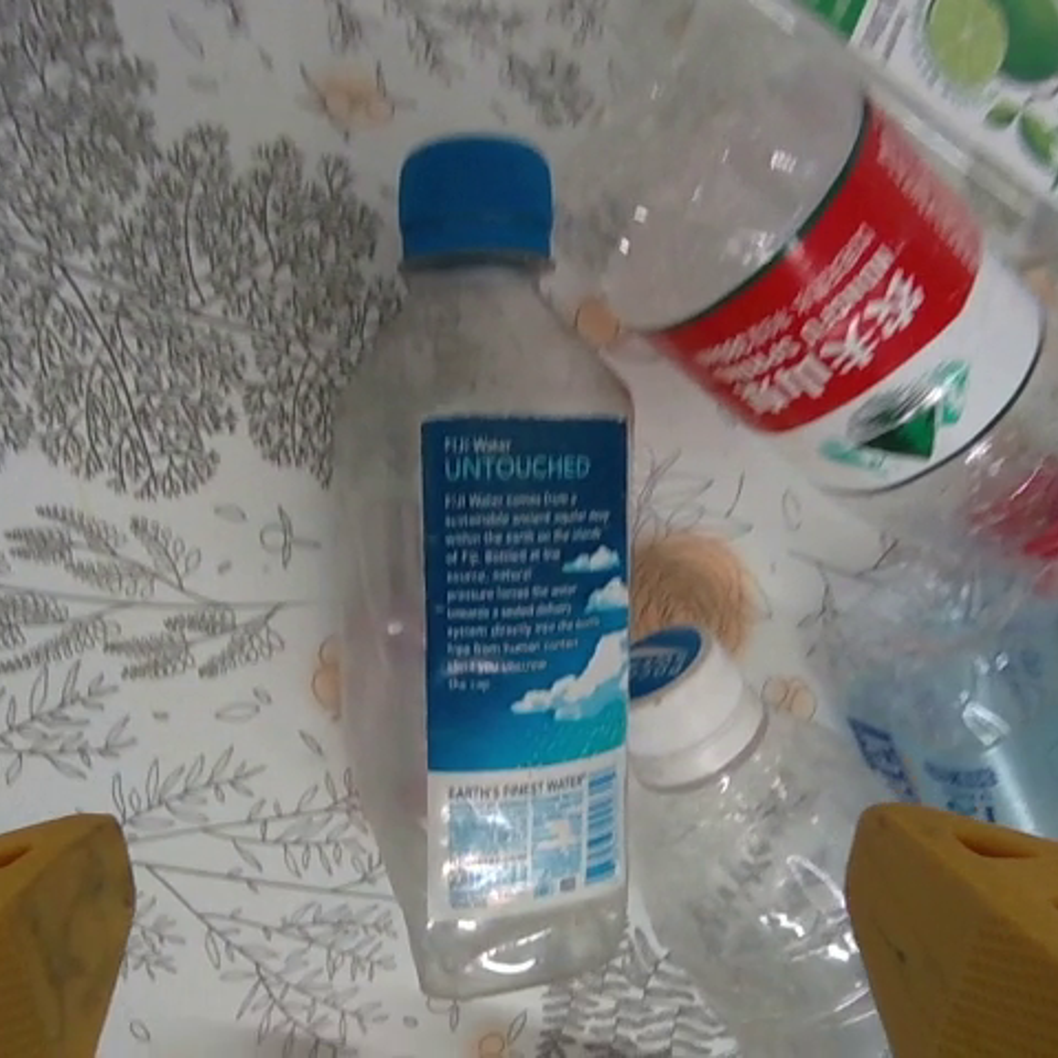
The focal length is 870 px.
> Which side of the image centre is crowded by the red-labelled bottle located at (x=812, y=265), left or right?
Right.
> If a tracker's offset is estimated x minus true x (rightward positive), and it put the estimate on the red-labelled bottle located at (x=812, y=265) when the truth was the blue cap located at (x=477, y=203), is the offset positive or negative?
Positive.
